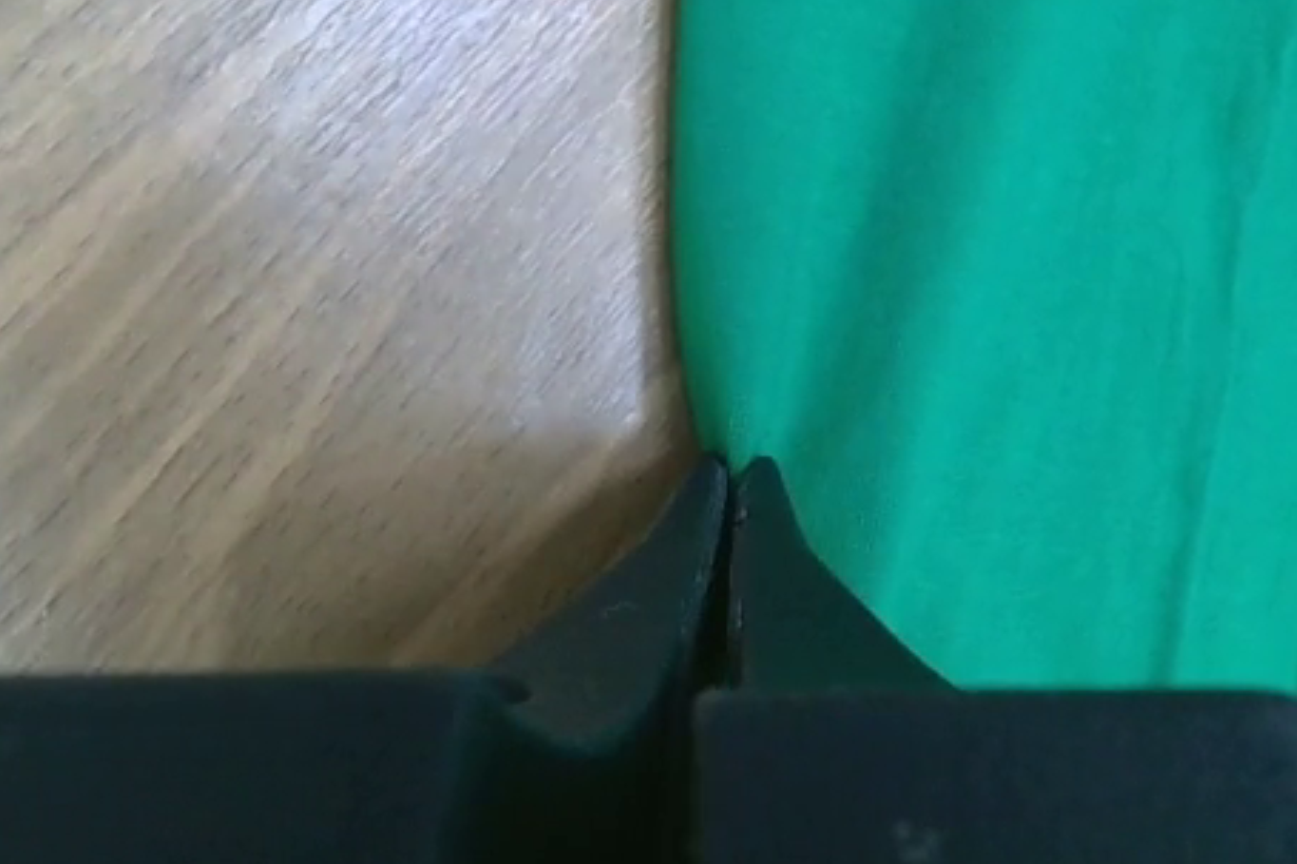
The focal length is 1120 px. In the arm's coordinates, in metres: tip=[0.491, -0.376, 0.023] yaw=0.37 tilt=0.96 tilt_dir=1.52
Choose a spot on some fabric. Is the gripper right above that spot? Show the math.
Fabric: at (1181, 32)
Spot straight below the gripper: (728, 459)
Error right in the picture: about 0.088 m
Error up in the picture: about 0.067 m
Picture right, in the arm's axes = (cos(yaw), sin(yaw)) = (cos(0.37), sin(0.37)) = (0.932, 0.362)
Picture up, in the arm's axes = (-sin(yaw), cos(yaw)) = (-0.362, 0.932)
Move = error right * picture right + error up * picture up = 0.088 * (0.932, 0.362) + 0.067 * (-0.362, 0.932) = (0.058, 0.094) m
Target = tip + move = (0.491, -0.376) + (0.058, 0.094) = (0.549, -0.282) m
Distance to move = sqrt(0.058^2 + 0.094^2) = 0.110 m
Lined up (within 0.02 m)? 0.110 >= 0.02, so no
